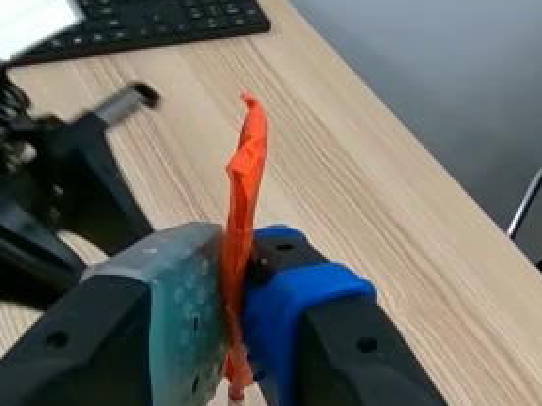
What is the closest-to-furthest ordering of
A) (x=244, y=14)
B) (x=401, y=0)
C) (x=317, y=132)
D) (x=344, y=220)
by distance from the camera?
(x=344, y=220) < (x=317, y=132) < (x=244, y=14) < (x=401, y=0)

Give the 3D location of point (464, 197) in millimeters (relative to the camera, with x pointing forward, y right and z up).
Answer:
(652, 165, 5)

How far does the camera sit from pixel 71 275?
29.4 centimetres

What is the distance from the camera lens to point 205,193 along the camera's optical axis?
2.021 ft

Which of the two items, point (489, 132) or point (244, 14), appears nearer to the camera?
point (244, 14)

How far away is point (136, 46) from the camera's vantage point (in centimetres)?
74.4

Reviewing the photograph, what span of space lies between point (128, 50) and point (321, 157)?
221 mm

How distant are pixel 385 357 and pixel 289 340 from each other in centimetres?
1.9

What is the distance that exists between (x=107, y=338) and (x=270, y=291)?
2.9 centimetres

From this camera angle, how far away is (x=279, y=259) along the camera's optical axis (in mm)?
114

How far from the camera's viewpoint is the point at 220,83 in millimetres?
725

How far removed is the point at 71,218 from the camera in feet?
1.072

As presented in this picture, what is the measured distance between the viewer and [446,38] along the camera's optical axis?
905 mm

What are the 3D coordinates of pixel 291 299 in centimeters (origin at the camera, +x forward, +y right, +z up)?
(10.2, 0.3, -1.3)

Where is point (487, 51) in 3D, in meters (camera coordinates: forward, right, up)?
(0.904, 0.256, 0.178)

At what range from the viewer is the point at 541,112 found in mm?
937

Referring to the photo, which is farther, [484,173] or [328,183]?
[484,173]

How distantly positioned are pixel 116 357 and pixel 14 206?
0.214m

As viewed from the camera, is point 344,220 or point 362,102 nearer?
point 344,220

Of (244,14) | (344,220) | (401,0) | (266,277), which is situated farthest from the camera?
(401,0)

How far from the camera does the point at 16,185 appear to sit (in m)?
0.299

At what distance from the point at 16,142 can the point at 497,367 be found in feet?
1.208
